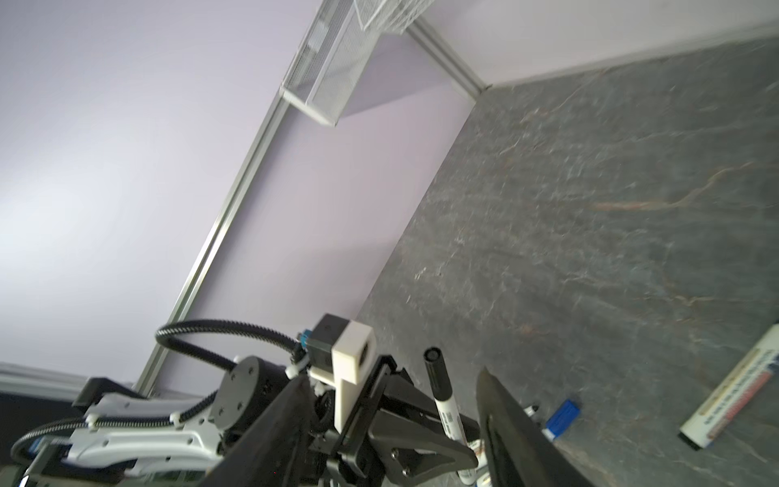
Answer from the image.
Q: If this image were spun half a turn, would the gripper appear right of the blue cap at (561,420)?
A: Yes
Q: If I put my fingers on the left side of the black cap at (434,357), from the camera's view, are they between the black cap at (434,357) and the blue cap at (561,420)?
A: No
